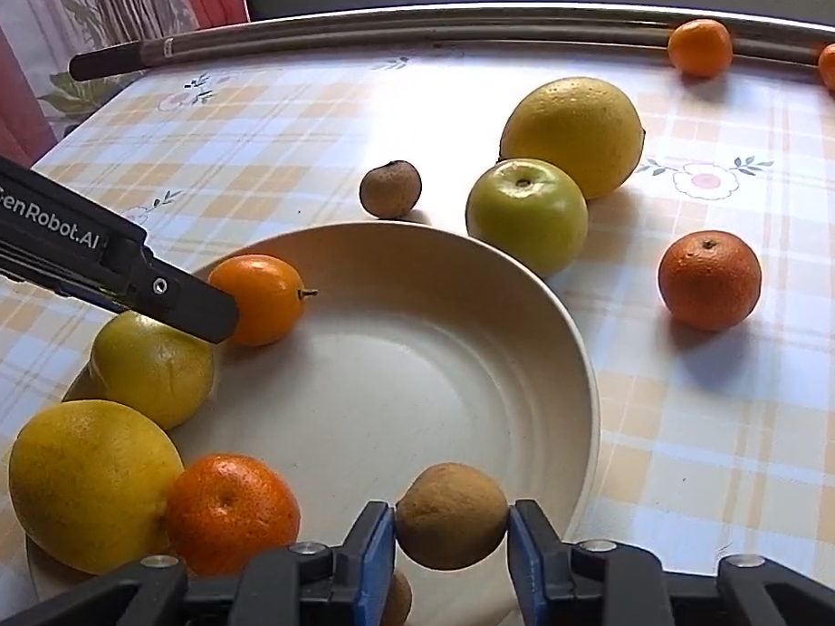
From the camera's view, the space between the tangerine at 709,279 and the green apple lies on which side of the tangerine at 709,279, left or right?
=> left
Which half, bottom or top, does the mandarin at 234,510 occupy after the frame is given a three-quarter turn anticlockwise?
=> top
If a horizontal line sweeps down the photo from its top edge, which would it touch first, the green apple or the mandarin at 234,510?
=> the green apple
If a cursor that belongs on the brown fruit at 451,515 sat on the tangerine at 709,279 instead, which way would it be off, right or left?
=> right
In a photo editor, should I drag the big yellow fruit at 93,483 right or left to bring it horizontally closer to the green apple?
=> right
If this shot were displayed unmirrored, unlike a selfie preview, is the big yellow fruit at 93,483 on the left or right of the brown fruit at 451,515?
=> left
